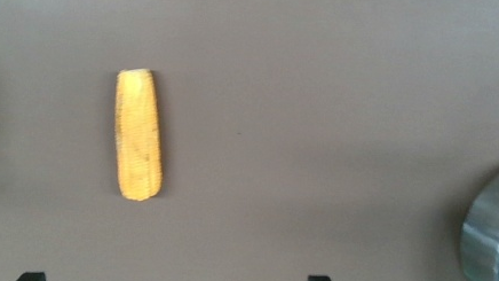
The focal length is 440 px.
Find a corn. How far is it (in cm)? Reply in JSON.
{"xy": [139, 133], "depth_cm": 51.1}
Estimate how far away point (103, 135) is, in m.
0.56
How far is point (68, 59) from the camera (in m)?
0.54
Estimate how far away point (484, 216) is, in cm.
52.8
